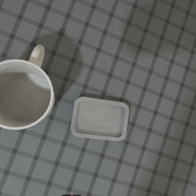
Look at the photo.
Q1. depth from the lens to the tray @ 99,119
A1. about 18.1 inches

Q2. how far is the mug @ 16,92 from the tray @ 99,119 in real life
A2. about 5.9 inches

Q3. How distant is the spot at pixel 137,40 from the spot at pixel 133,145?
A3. about 8.1 inches

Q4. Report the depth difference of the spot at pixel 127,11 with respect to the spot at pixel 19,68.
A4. about 3.5 inches

